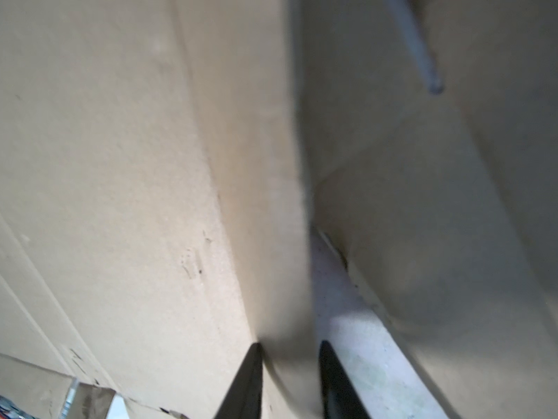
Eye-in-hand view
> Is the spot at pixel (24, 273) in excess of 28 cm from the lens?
no
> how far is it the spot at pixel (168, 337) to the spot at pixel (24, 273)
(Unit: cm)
11.3
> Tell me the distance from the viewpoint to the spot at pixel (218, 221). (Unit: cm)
8.9
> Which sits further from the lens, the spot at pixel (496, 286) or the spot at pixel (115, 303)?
spot at pixel (115, 303)
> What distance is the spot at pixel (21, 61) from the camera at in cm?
9.0
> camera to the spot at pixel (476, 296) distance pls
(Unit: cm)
7.5
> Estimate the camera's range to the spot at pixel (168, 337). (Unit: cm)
14.2
